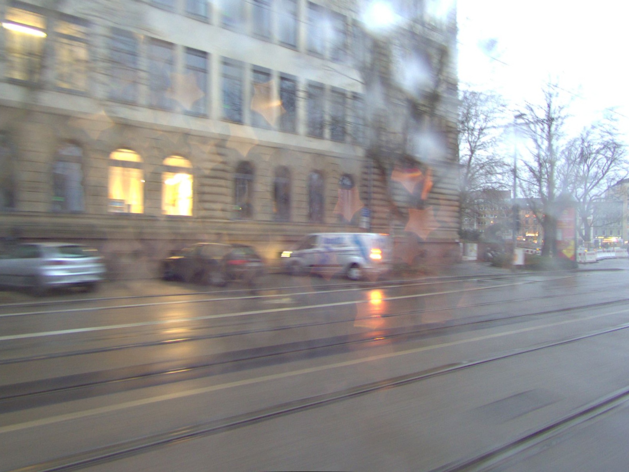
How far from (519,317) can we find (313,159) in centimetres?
1625

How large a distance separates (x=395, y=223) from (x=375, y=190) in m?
6.03

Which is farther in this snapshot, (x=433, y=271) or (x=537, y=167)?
(x=537, y=167)

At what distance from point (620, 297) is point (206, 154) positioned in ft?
54.5

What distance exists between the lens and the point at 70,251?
1083 cm

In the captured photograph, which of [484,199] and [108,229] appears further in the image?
[484,199]

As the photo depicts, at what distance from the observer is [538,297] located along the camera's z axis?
10.5 metres

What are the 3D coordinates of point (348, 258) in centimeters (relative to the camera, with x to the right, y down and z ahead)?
(141, 91, 1615)

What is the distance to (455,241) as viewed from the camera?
2824cm

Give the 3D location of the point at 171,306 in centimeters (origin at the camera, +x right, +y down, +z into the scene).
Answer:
(-325, 153, 870)

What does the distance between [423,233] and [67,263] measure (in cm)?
2131

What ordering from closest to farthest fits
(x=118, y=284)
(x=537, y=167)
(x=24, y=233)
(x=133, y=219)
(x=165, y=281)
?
1. (x=118, y=284)
2. (x=165, y=281)
3. (x=24, y=233)
4. (x=133, y=219)
5. (x=537, y=167)

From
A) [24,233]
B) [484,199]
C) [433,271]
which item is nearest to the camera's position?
[24,233]

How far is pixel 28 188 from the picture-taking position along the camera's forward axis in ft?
49.2

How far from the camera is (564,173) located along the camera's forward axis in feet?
80.4

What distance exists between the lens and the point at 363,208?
19864 millimetres

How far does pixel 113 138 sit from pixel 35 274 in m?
8.10

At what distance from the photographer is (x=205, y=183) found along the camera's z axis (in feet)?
61.3

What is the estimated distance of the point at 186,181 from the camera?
18.5 meters

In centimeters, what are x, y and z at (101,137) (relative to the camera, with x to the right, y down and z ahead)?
(-908, -400, 1637)

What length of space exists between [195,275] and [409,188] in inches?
409

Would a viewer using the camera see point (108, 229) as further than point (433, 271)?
No

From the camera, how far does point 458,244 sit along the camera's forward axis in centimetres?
3297
